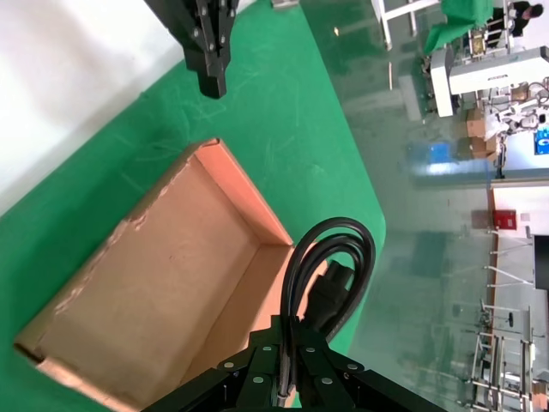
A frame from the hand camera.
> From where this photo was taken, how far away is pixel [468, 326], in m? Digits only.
5.315
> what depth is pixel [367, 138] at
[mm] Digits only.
2869
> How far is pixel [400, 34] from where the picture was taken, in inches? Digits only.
140.2
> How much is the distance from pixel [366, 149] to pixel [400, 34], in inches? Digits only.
64.2
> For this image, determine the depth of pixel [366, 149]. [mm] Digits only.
2848
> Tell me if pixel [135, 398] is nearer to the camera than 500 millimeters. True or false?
True.
